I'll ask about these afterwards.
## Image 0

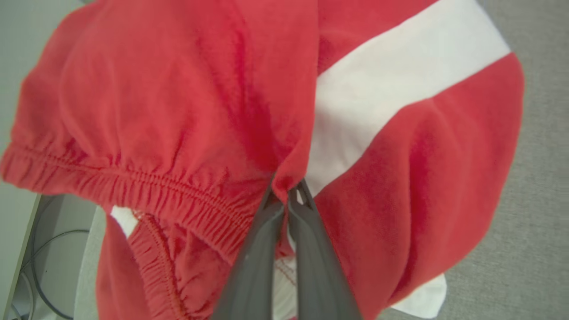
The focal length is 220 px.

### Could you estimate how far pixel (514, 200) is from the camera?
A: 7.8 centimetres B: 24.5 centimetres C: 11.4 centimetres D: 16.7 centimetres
C

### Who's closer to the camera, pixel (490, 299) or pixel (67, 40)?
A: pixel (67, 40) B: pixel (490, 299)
B

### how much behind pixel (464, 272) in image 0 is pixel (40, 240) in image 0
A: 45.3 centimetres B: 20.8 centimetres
A

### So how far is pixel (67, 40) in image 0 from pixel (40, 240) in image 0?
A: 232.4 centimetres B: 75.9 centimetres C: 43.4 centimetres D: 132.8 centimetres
B

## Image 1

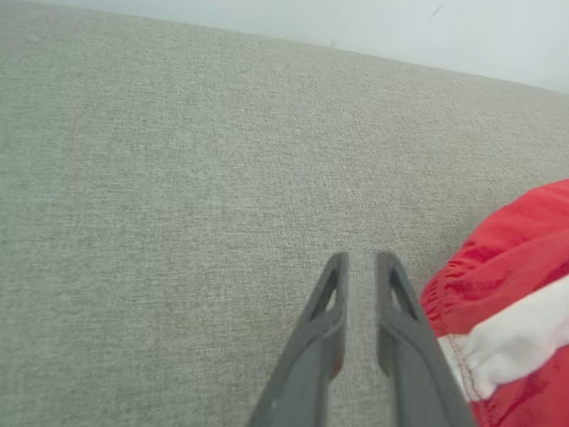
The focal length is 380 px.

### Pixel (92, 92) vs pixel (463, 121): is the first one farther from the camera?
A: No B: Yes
A

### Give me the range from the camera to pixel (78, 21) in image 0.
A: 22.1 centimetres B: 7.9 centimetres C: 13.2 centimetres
C

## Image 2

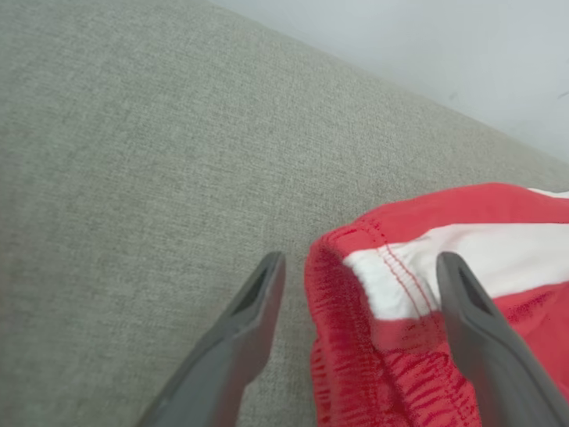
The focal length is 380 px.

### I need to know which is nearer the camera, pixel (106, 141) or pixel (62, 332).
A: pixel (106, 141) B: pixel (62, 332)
B

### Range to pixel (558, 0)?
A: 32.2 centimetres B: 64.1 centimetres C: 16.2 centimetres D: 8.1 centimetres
A

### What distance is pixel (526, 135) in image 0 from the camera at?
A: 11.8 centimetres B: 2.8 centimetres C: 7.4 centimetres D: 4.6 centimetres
A

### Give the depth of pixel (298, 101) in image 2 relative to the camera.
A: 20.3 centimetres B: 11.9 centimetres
A

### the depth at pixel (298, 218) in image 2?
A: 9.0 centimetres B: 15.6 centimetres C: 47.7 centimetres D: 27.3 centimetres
B

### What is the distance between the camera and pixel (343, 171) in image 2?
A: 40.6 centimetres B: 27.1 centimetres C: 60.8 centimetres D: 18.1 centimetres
D

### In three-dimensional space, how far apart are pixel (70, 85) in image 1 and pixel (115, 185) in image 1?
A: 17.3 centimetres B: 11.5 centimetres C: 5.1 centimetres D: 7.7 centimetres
D

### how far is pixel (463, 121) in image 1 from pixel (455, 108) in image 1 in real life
1.7 centimetres.

